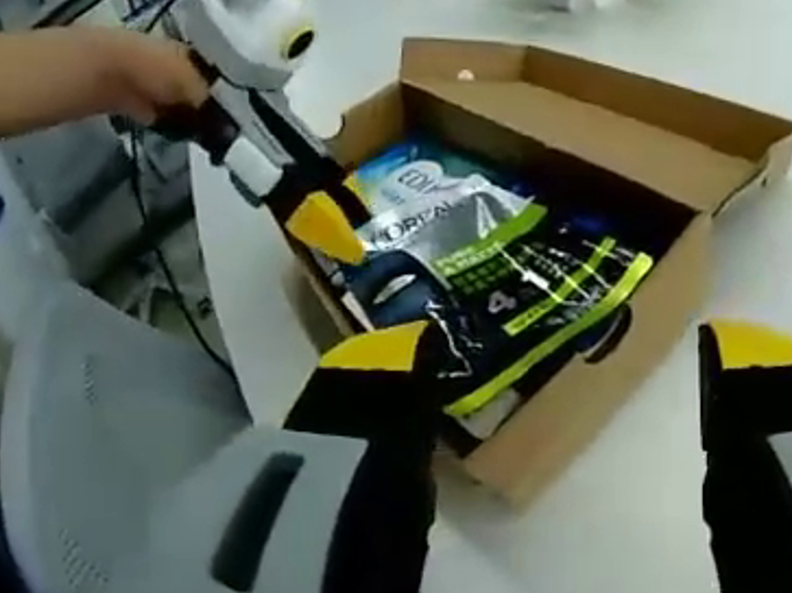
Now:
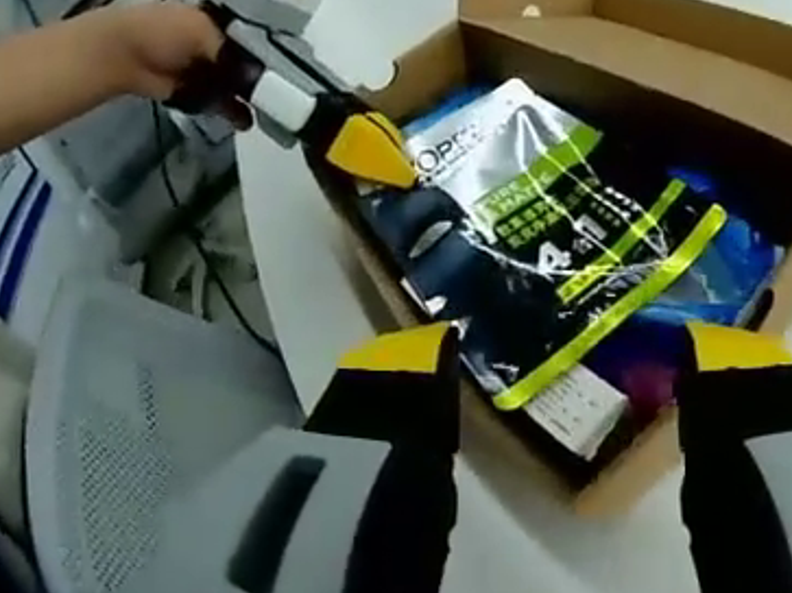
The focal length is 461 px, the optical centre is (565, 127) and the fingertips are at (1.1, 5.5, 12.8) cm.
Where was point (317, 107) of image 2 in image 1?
[282, 179]
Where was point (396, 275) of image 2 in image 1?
[337, 295]
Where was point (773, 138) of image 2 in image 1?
[648, 188]
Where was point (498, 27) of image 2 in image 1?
[434, 89]
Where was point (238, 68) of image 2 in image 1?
[217, 125]
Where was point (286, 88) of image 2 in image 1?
[257, 156]
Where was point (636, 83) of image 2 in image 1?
[542, 143]
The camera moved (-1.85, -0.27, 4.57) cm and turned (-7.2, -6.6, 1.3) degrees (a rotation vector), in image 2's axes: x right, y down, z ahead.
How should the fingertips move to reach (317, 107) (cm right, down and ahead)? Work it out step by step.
Match in image 1: (282, 179)
Lens distortion: too large to triangulate
Depth ≈ 20.8 cm
Right of the camera ≈ -12.5 cm
Down from the camera ≈ -1.0 cm
Offset = (right, down, depth) - fingertips = (-12.5, -1.0, 20.8) - (1.1, 5.5, 12.8) = (-13.6, -6.5, 8.0) cm
Between the fingers? no
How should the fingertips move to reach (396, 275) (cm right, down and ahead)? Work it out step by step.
Match in image 1: (337, 295)
Lens distortion: too large to triangulate
Depth ≈ 20.2 cm
Right of the camera ≈ -8.1 cm
Down from the camera ≈ 7.1 cm
Offset = (right, down, depth) - fingertips = (-8.1, 7.1, 20.2) - (1.1, 5.5, 12.8) = (-9.2, 1.6, 7.4) cm
Between the fingers? no
